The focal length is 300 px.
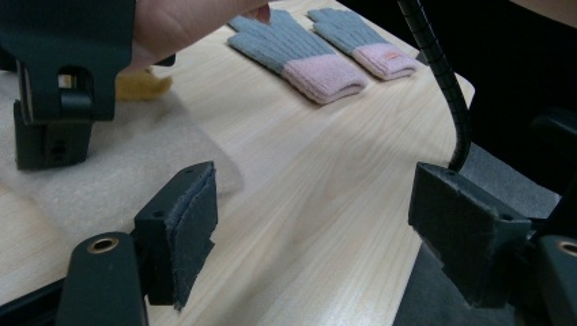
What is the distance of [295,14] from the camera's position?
0.384 m

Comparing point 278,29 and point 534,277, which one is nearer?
point 534,277

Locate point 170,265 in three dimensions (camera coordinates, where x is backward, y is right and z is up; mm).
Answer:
(-68, -27, -24)

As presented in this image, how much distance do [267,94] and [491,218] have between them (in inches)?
8.28

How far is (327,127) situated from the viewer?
0.250 meters

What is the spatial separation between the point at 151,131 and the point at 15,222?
82 mm

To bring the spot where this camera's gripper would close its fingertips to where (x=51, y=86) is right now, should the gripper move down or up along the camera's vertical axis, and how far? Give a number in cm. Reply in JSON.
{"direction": "up", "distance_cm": 3.3}

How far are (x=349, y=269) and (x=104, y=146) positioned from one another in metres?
0.159

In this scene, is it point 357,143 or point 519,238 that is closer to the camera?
point 519,238

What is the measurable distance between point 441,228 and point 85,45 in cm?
12.6

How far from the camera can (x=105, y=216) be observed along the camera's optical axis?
0.143 metres

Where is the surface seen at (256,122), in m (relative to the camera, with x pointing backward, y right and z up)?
(-0.226, -0.025, 0.031)

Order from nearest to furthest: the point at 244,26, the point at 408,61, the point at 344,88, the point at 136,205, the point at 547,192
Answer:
the point at 136,205
the point at 344,88
the point at 244,26
the point at 408,61
the point at 547,192

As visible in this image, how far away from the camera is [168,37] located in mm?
128

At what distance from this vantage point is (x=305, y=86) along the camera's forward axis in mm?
255

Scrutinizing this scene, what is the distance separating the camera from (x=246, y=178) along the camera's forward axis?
7.48 inches

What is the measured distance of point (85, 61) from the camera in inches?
3.91

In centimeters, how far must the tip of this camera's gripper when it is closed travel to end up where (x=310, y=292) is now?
7.4

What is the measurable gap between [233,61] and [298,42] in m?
0.080

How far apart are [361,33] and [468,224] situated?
35.7 centimetres

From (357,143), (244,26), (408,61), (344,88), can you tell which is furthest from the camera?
(408,61)

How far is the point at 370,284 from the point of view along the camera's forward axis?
16.9 cm

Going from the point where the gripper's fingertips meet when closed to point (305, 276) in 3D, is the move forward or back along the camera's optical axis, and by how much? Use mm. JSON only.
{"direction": "forward", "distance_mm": 46}

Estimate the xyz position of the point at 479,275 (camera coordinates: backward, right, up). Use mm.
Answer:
(-70, 46, -27)

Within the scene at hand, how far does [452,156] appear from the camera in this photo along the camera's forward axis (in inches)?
10.92

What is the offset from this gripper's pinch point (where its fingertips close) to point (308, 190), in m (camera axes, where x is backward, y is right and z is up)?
(-0.086, 0.004, -0.011)

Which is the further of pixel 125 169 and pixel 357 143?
pixel 357 143
